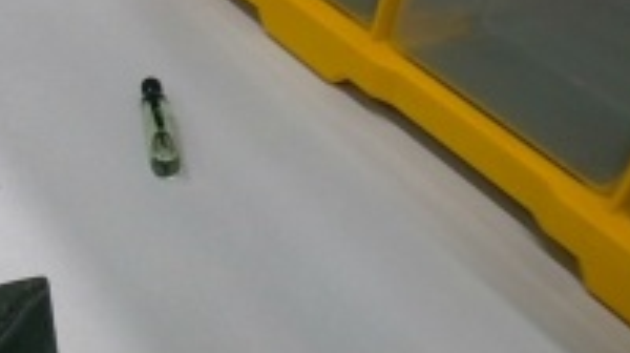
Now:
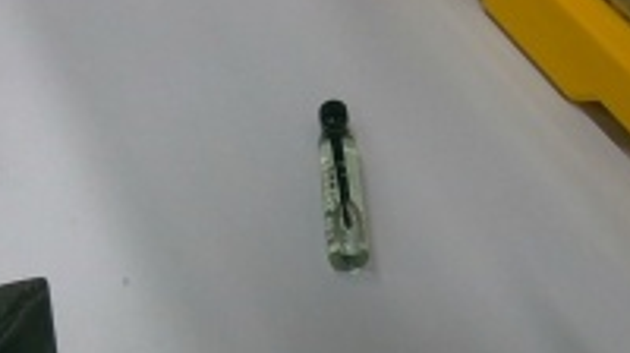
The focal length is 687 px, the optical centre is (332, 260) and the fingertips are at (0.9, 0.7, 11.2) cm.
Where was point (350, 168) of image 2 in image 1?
[165, 114]
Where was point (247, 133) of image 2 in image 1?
[85, 102]
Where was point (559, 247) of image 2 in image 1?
[324, 164]
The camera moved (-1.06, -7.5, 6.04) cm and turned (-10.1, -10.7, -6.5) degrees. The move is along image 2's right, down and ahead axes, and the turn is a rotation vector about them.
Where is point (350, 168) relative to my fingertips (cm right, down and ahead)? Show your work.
Same point in image 1: (165, 114)
Lens distortion: small
Without the rotation = (165, 114) rotated by (10.1, 10.7, 6.5) degrees = (316, -25)
Shift in y = -25 - 168 = -193 px
Pixels from centre = -25 - 260 = -285 px
Depth = (focal length · move down - pixels from centre · move ahead) / shift = (687 · (-7.5) - (-285) · 6.04) / (-193) = (-5152.5 - (-1721.4)) / (-193) = -3431.1 / (-193) = 17.8 cm
Right of the camera = (x - centre x) · depth / focal length = (350 - 332) · 17.8 / 687 = 0.5 cm
Down from the camera = (y - centre y) · depth / focal length = (168 - 260) · 17.8 / 687 = -2.4 cm
Offset = (right, down, depth) - fingertips = (0.5, -2.4, 17.8) - (0.9, 0.7, 11.2) = (-0.4, -3.1, 6.6) cm
Is that point where the fingertips would close? no
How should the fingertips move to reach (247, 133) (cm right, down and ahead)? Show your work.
Same point in image 1: (85, 102)
Lens distortion: small
Without the rotation = (85, 102) rotated by (10.1, 10.7, 6.5) degrees = (238, -42)
Shift in y = -42 - 133 = -175 px
Pixels from centre = -42 - 260 = -302 px
Depth = (focal length · move down - pixels from centre · move ahead) / shift = (687 · (-7.5) - (-302) · 6.04) / (-175) = (-5152.5 - (-1824.08)) / (-175) = -3328.42 / (-175) = 19.0 cm
Right of the camera = (x - centre x) · depth / focal length = (247 - 332) · 19.0 / 687 = -2.4 cm
Down from the camera = (y - centre y) · depth / focal length = (133 - 260) · 19.0 / 687 = -3.5 cm
Offset = (right, down, depth) - fingertips = (-2.4, -3.5, 19.0) - (0.9, 0.7, 11.2) = (-3.3, -4.2, 7.8) cm
Is that point where the fingertips would close? no
